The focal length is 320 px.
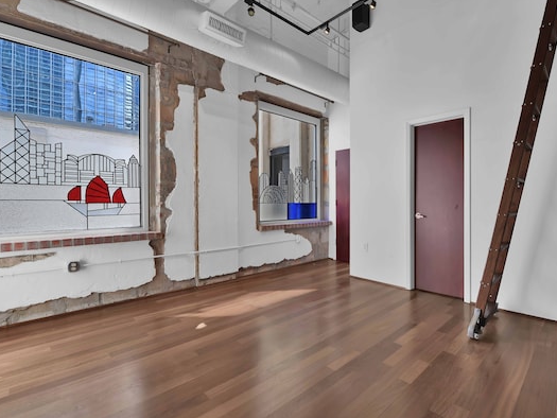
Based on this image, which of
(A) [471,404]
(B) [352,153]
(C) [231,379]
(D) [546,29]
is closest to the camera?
(A) [471,404]

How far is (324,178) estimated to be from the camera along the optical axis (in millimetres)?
6034

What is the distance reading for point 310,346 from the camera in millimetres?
2444

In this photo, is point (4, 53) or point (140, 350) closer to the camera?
point (140, 350)

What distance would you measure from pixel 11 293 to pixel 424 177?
4.43m

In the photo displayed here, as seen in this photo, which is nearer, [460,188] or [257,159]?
[460,188]

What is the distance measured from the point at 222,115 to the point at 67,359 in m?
3.22

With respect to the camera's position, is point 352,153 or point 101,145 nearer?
point 101,145

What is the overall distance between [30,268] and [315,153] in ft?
14.7

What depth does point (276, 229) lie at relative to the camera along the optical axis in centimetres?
516

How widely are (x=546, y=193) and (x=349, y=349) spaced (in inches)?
92.0

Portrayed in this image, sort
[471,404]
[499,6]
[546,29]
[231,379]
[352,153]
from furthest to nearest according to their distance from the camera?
[352,153] > [499,6] > [546,29] > [231,379] > [471,404]

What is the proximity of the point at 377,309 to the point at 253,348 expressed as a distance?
144cm

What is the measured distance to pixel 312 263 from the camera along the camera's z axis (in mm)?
5631

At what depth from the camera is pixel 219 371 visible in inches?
83.6

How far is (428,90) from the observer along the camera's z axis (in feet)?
12.2

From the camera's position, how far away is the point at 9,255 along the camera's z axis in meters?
3.06

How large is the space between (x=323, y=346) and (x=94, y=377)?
5.09 ft

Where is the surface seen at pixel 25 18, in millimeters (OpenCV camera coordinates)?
(-2282, -1729, 3098)

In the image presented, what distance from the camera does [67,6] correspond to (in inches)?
129

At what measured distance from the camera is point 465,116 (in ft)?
11.1

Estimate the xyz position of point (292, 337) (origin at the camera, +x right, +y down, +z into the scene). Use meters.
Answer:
(0.12, 1.06, 2.61)

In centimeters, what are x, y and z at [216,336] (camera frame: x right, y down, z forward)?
(-50, 106, 268)
